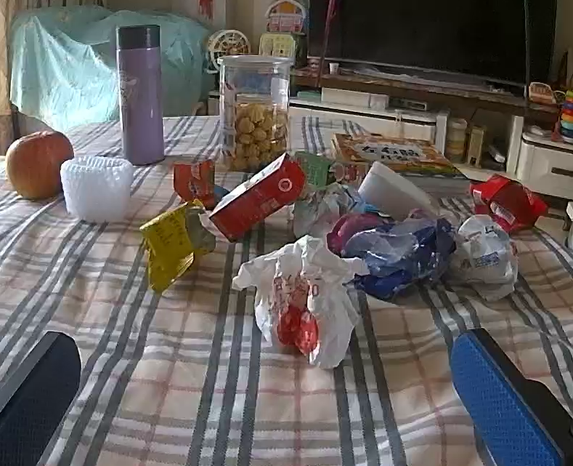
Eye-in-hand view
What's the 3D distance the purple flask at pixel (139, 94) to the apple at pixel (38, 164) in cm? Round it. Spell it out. seventeen centimetres
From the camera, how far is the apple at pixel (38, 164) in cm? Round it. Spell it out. forty-seven centimetres
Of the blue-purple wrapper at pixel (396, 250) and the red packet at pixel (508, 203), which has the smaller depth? the blue-purple wrapper
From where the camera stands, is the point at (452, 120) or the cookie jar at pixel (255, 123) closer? the cookie jar at pixel (255, 123)
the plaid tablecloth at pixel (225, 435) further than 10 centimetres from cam yep
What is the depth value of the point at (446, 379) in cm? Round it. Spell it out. twenty-six centimetres
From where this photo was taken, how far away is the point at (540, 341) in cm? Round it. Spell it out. twenty-eight centimetres
